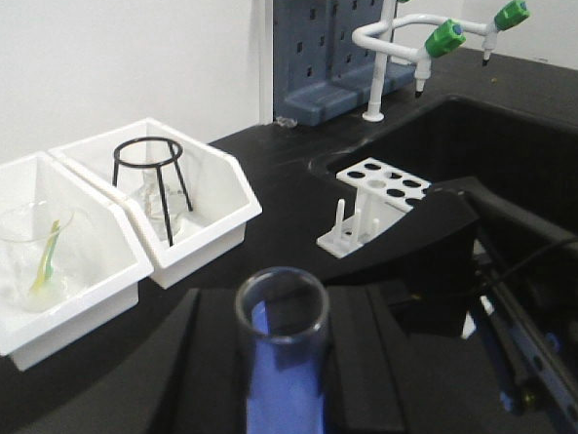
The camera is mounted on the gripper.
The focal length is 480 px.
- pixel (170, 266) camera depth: 55.5 centimetres
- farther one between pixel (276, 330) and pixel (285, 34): Pixel (285, 34)
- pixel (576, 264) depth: 19.1 centimetres
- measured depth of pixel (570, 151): 99.3 centimetres
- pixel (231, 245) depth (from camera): 63.2 centimetres
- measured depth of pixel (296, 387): 9.8 centimetres
